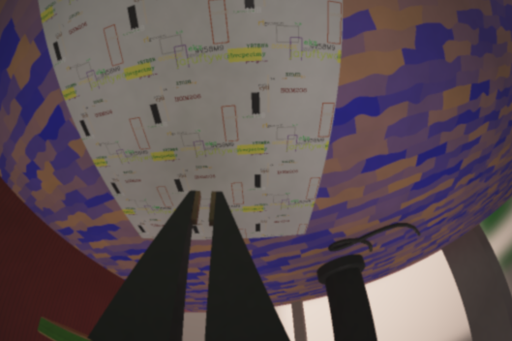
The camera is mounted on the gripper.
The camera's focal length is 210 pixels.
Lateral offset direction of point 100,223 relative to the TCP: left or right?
Left.

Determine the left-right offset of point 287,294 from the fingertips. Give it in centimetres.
Right by 13.9 centimetres.

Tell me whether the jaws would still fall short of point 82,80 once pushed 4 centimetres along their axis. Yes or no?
Yes.

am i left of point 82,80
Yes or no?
No.

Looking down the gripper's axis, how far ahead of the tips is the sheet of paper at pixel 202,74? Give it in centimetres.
Roughly 7.1 centimetres.

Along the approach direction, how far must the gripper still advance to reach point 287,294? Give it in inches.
Roughly 2.6 inches.

